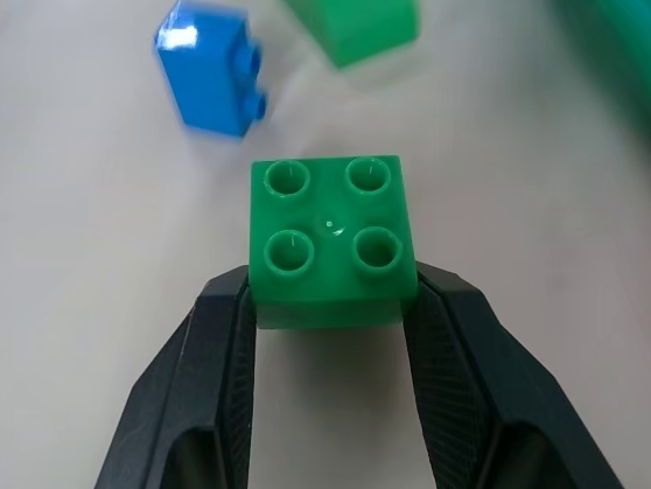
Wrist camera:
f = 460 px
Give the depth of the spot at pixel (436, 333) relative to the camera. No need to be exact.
Approx. 3 inches.

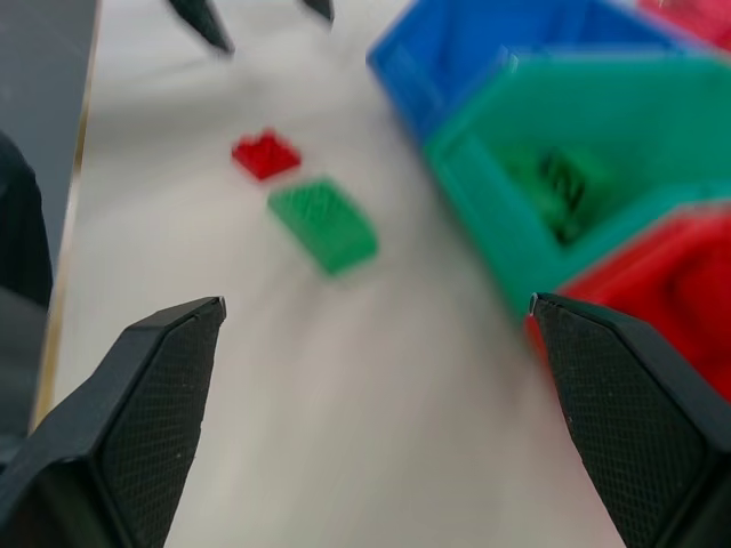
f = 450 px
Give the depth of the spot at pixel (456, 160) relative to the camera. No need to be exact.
Approx. 9 inches.

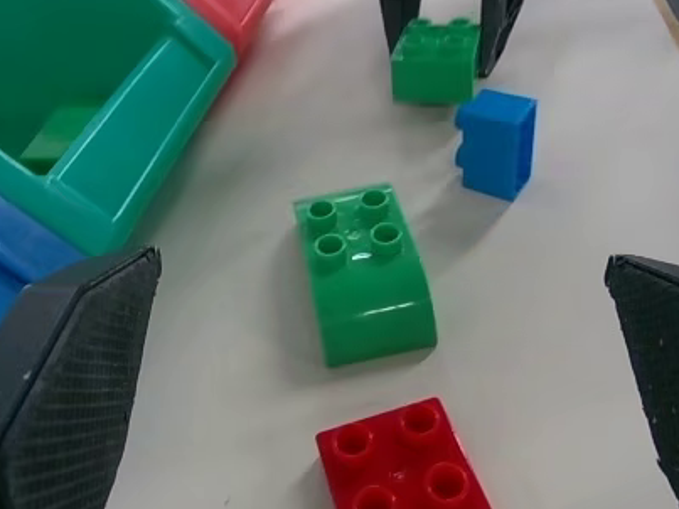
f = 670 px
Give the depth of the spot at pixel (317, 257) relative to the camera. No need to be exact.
Approx. 8 inches.

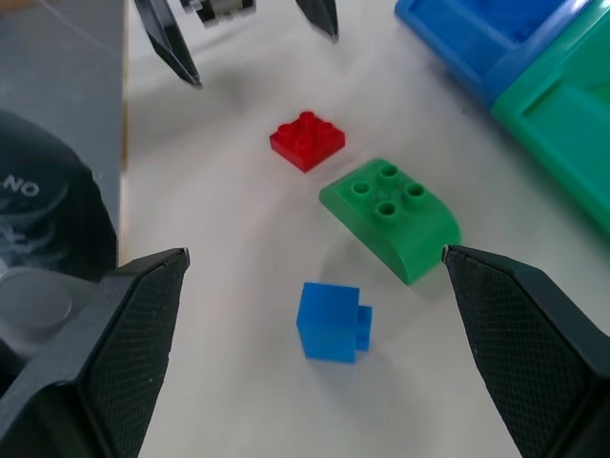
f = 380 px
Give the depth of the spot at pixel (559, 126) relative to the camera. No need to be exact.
Approx. 6 inches.

